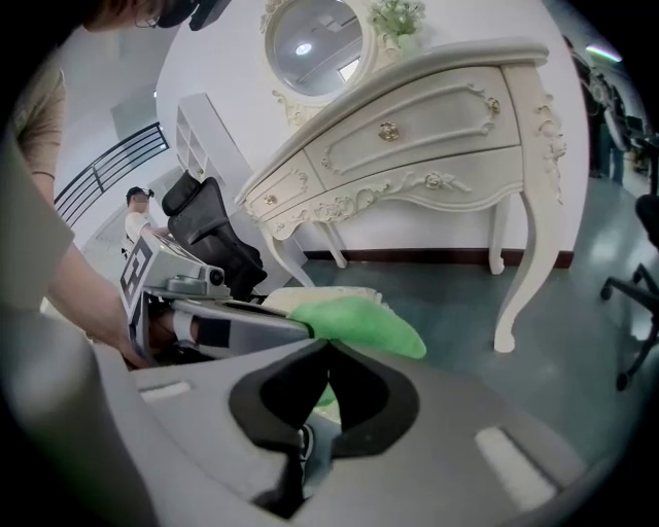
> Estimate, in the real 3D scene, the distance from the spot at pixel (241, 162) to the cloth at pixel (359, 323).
About 59.3 in.
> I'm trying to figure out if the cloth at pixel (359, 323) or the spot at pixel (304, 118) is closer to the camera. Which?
The cloth at pixel (359, 323).
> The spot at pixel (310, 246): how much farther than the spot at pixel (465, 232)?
About 33.2 in.
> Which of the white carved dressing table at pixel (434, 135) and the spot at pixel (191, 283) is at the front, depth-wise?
The spot at pixel (191, 283).
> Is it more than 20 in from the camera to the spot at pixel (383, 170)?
No.
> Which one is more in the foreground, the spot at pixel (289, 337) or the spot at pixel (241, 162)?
The spot at pixel (289, 337).
